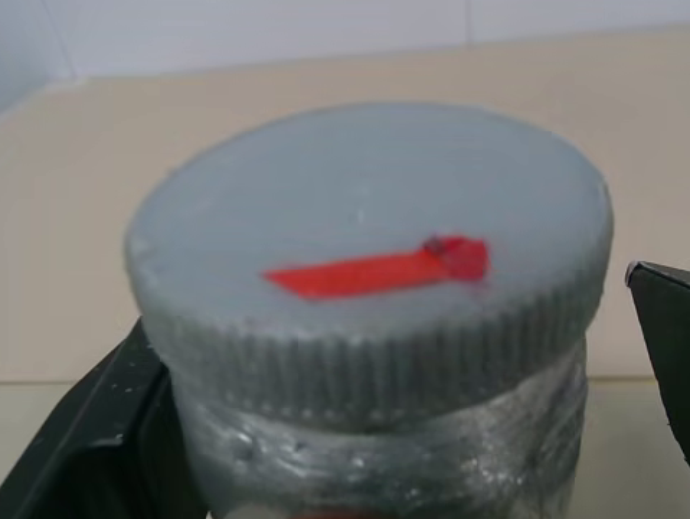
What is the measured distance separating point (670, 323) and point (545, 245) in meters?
0.038

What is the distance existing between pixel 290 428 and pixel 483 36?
1.528 ft

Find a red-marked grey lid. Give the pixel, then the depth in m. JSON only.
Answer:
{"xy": [369, 238], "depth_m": 0.057}

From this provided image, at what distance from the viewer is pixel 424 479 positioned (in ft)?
0.189

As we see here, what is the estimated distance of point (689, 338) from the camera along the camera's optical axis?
76 mm

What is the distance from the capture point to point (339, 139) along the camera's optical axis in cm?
6.8

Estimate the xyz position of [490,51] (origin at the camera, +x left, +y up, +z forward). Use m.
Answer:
(-0.118, 0.170, 0.451)

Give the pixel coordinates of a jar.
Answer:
(375, 376)

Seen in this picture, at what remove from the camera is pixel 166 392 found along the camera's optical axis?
0.220ft

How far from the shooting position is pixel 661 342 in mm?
84

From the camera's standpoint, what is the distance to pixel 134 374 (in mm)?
68

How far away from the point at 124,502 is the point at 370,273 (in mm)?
37

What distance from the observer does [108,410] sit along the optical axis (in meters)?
0.064

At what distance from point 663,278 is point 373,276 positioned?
0.053 meters

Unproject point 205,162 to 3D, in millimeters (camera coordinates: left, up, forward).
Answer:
(17, 12, 70)

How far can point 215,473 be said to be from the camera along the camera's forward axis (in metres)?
0.063
